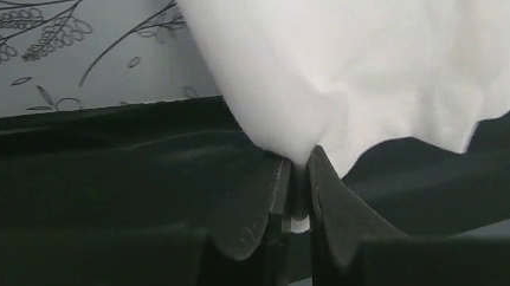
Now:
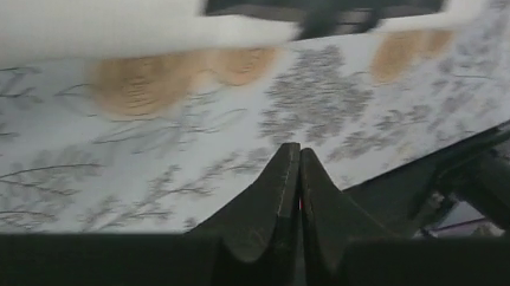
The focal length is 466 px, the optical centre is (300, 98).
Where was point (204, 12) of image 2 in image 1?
out of view
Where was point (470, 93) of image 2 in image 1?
out of view
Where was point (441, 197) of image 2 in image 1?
out of view
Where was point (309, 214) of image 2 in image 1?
on the gripper
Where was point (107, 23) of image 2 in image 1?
out of view
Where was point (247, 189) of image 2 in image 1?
on the gripper
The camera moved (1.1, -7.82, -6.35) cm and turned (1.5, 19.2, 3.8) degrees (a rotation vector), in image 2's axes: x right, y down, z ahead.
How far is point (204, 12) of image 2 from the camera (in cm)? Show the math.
Match in image 1: out of view, so can't triangulate
Depth ≈ 15.4 cm
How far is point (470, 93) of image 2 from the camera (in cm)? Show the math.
Match in image 1: out of view, so can't triangulate
Depth ≈ 37.7 cm
